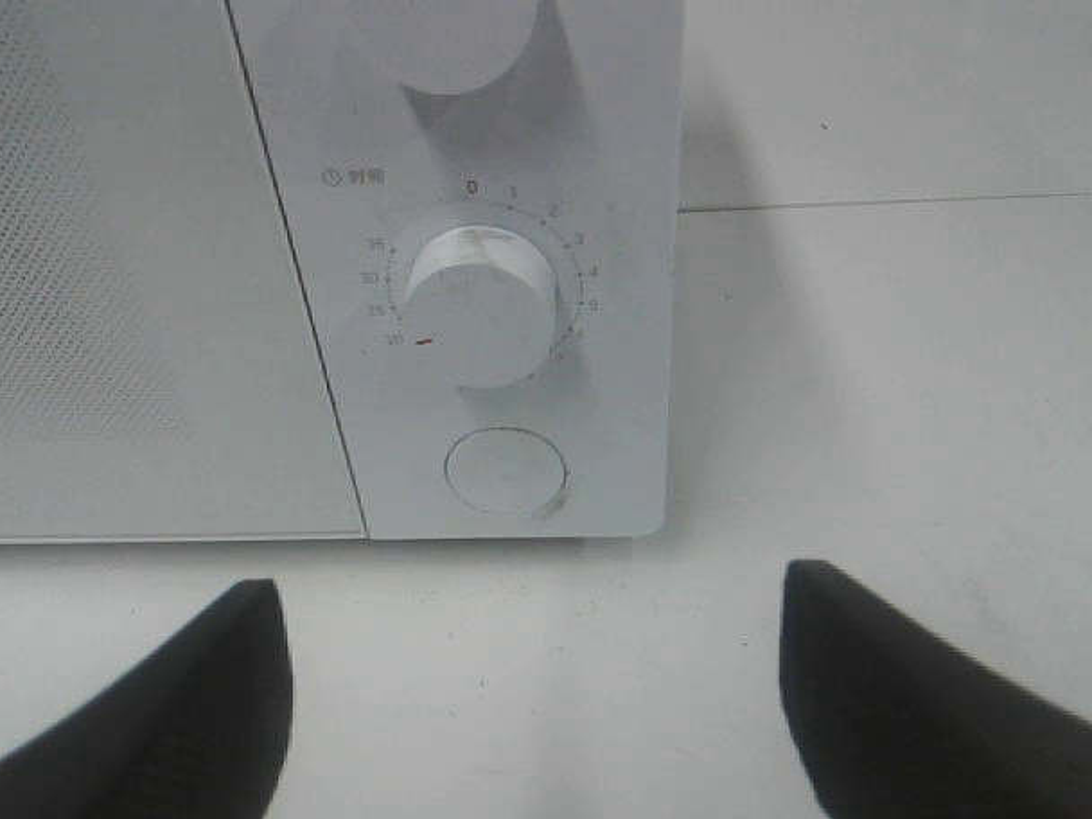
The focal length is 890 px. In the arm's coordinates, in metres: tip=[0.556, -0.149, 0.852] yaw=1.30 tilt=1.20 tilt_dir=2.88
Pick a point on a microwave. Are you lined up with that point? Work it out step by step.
Microwave: pixel (304, 268)
Spot straight below the gripper: below the image
Offset right in the image ≈ -0.056 m
Offset up in the image ≈ 0.130 m
Image right, in the arm's axes = (cos(yaw), sin(yaw)) = (cos(1.30), sin(1.30)) = (0.267, 0.964)
Image up, in the arm's axes = (-sin(yaw), cos(yaw)) = (-0.964, 0.267)
Move = offset right × image right + offset up × image up = -0.056 × (0.267, 0.964) + 0.130 × (-0.964, 0.267) = (-0.140, -0.019) m
Goal = tip + move = (0.556, -0.149) + (-0.140, -0.019) = (0.416, -0.168) m
Distance to move = √((-0.140)² + (-0.019)²) = 0.141 m
Lined up (within 0.02 m)? 0.141 ≥ 0.02, so no
